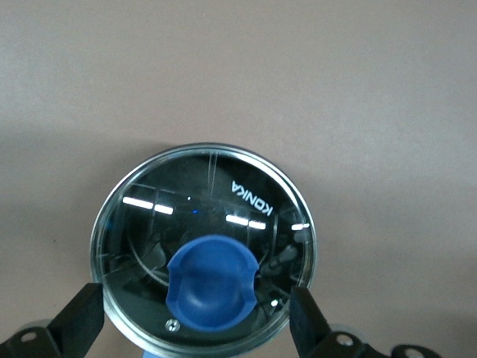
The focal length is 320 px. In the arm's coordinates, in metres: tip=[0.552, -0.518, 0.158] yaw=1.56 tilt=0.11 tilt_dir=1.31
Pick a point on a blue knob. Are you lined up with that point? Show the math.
Blue knob: pixel (211, 282)
Going straight down, the gripper lands at: (196, 288)
Gap right in the image ≈ 0.009 m
Gap up in the image ≈ 0.003 m
Image right, in the arm's axes = (cos(yaw), sin(yaw)) = (cos(1.56), sin(1.56)) = (0.011, 1.000)
Image up, in the arm's axes = (-sin(yaw), cos(yaw)) = (-1.000, 0.011)
Move = gap right * image right + gap up * image up = 0.009 * (0.011, 1.000) + 0.003 * (-1.000, 0.011) = (-0.003, 0.009) m
Goal = tip + move = (0.552, -0.518) + (-0.003, 0.009) = (0.549, -0.509) m
Distance to move = sqrt((-0.003)^2 + 0.009^2) = 0.009 m
Lined up (within 0.02 m)? 0.009 < 0.02, so yes
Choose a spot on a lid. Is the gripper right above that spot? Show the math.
Lid: pixel (203, 263)
Going straight down, the gripper lands at: (196, 288)
Gap right in the image ≈ 0.005 m
Gap up in the image ≈ 0.015 m
Image right, in the arm's axes = (cos(yaw), sin(yaw)) = (cos(1.56), sin(1.56)) = (0.011, 1.000)
Image up, in the arm's axes = (-sin(yaw), cos(yaw)) = (-1.000, 0.011)
Move = gap right * image right + gap up * image up = 0.005 * (0.011, 1.000) + 0.015 * (-1.000, 0.011) = (-0.015, 0.005) m
Goal = tip + move = (0.552, -0.518) + (-0.015, 0.005) = (0.537, -0.513) m
Distance to move = sqrt((-0.015)^2 + 0.005^2) = 0.016 m
Lined up (within 0.02 m)? 0.016 < 0.02, so yes
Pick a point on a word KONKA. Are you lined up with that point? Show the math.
Word KONKA: pixel (252, 199)
Going straight down, the gripper lands at: (196, 288)
Gap right in the image ≈ 0.045 m
Gap up in the image ≈ 0.042 m
Image right, in the arm's axes = (cos(yaw), sin(yaw)) = (cos(1.56), sin(1.56)) = (0.011, 1.000)
Image up, in the arm's axes = (-sin(yaw), cos(yaw)) = (-1.000, 0.011)
Move = gap right * image right + gap up * image up = 0.045 * (0.011, 1.000) + 0.042 * (-1.000, 0.011) = (-0.042, 0.045) m
Goal = tip + move = (0.552, -0.518) + (-0.042, 0.045) = (0.510, -0.473) m
Distance to move = sqrt((-0.042)^2 + 0.045^2) = 0.062 m
Lined up (within 0.02 m)? 0.062 >= 0.02, so no
